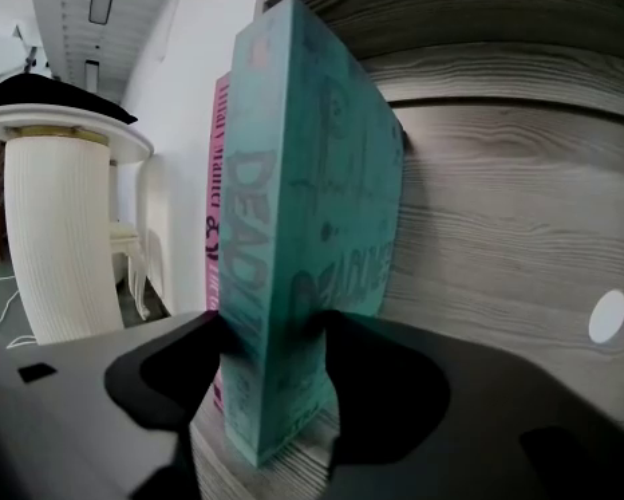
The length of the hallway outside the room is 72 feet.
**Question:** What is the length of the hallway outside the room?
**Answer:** The hallway outside the room is 72 feet long.

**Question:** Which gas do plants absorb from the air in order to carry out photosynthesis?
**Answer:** Plants absorb carbon dioxide from the air in order to carry out photosynthesis.

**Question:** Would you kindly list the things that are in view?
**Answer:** In view are two books, a pair of dark gripper fingers, a wood-grain surface, a white ribbed column-like object and other white furniture.

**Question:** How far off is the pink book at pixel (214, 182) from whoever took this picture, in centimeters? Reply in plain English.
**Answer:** I'd estimate 8.8 cm.

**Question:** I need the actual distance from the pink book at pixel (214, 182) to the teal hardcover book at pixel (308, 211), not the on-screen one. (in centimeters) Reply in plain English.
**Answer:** 5.3 cm

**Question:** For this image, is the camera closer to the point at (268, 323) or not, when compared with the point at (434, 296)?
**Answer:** yep

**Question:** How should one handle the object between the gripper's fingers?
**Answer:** It should be gripped firmly but gently by its sides, so that its cover and corners are not damaged.

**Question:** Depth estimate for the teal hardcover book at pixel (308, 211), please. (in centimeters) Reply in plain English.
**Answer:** Estimated at 7.1 cm.

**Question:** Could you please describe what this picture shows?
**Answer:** The picture shows a dark-tipped gripper positioned around a teal book that stands beside a pink one on a wood-grain surface, with white furniture in the background.

